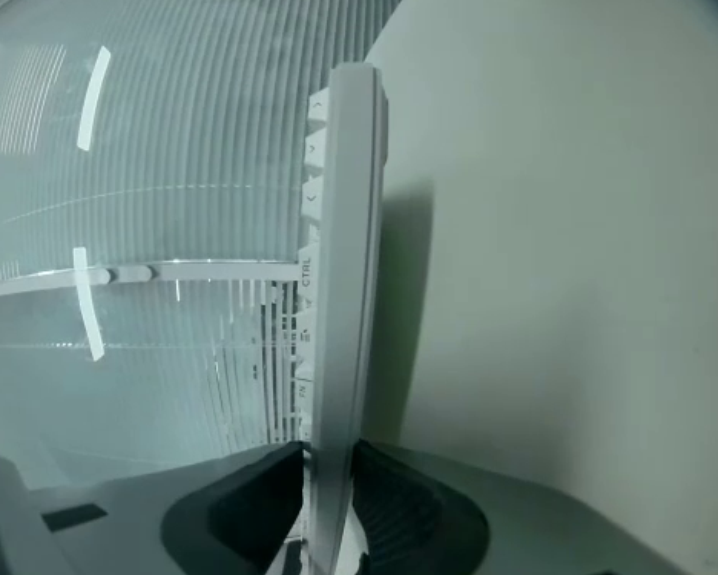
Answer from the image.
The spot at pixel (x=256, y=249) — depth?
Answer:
Approximately 0.410 metres
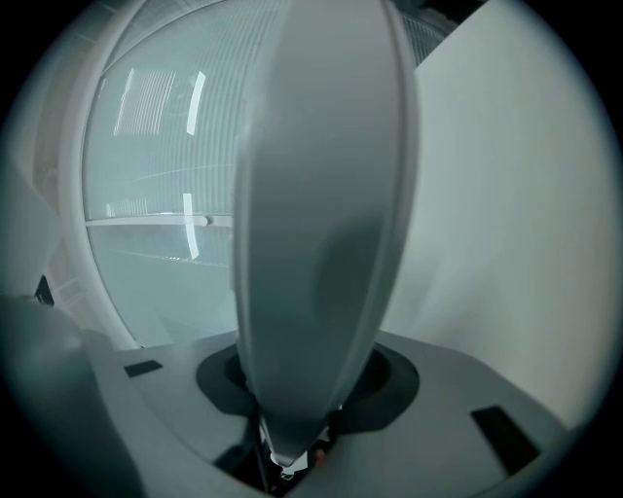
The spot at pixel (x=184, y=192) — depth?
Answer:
Approximately 0.335 metres
